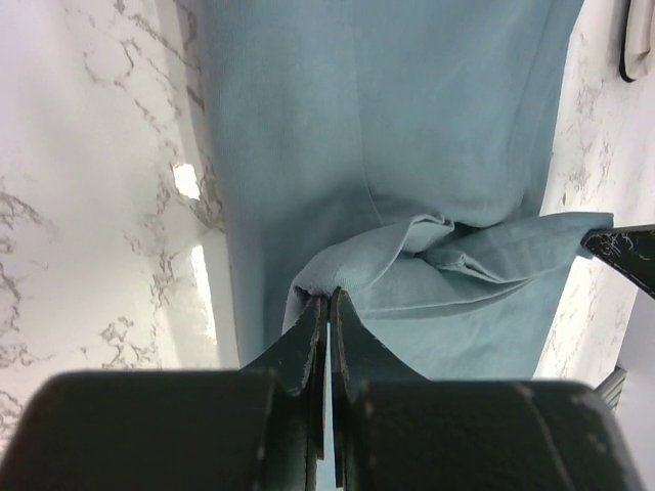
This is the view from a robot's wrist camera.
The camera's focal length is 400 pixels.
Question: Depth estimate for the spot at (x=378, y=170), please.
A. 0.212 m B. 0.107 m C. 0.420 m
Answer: A

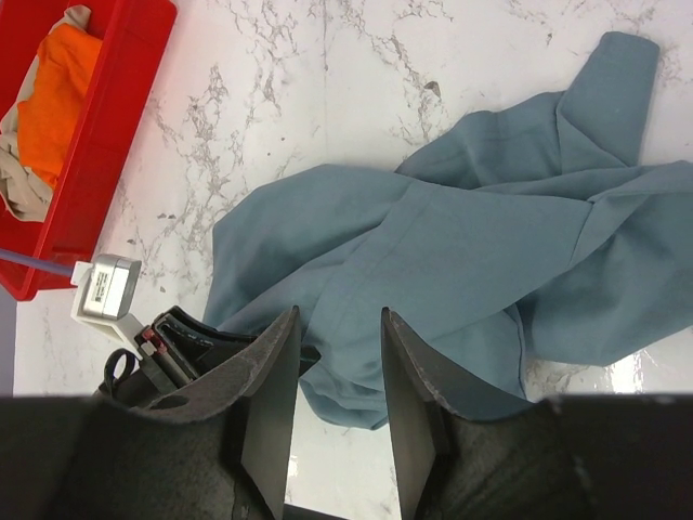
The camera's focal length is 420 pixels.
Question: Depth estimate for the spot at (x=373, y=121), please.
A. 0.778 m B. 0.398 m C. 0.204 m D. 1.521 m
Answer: B

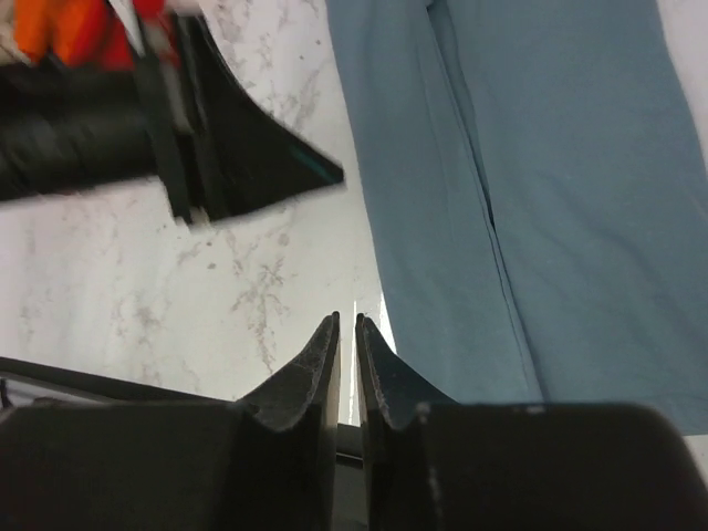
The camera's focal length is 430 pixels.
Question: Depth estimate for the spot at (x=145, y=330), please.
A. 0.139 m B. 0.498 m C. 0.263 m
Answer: B

